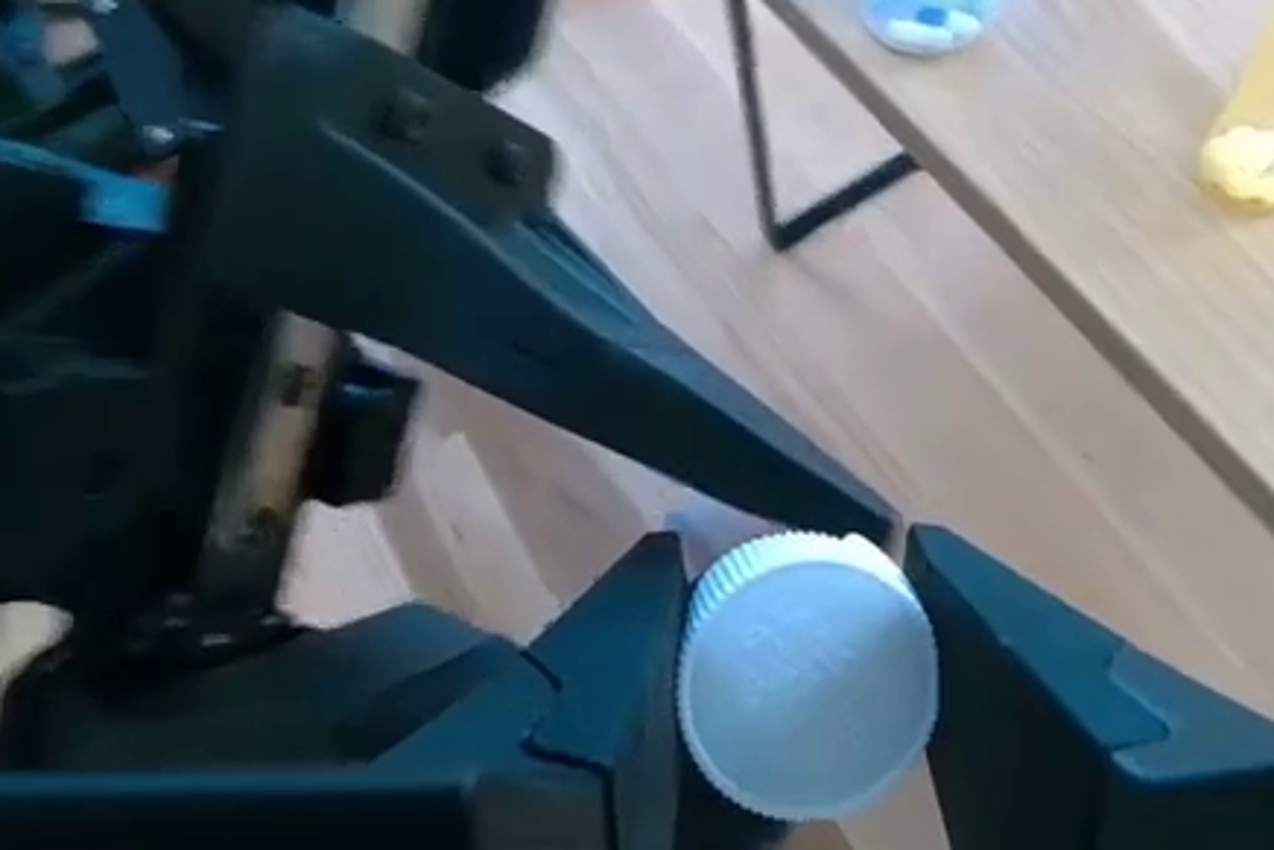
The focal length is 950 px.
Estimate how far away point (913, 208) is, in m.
0.39
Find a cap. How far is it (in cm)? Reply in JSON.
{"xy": [805, 655], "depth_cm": 8.9}
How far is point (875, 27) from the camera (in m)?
0.24
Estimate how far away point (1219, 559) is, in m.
0.32
